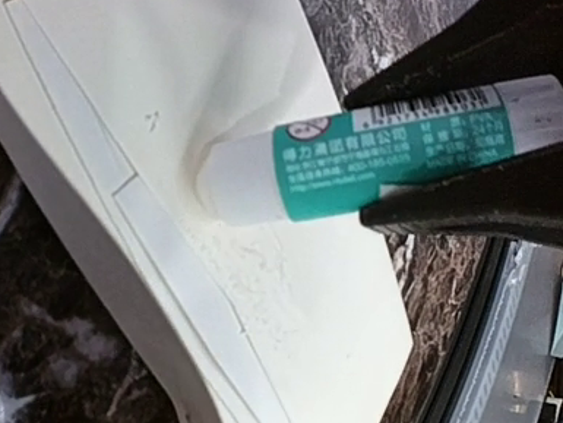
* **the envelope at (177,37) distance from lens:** 117mm
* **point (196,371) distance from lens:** 114mm
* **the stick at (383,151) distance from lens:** 101mm
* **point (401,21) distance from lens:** 219mm
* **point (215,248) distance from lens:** 127mm
